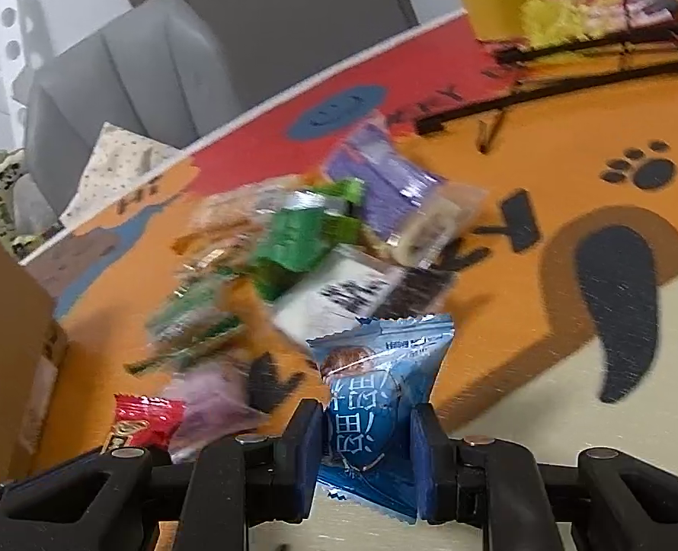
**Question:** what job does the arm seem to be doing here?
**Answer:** Picking up wrapped snacks

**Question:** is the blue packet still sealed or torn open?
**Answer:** It looks sealed.

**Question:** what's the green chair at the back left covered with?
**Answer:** The chair at the back left is grey, not green, and its covering looks like smooth padded upholstery.

**Question:** How far is the blue candy packet near (379,386) from me, looking through this camera? Reply in plain English.
**Answer:** It's 13.8 cm away.

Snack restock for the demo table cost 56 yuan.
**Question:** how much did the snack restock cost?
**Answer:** 56 yuan

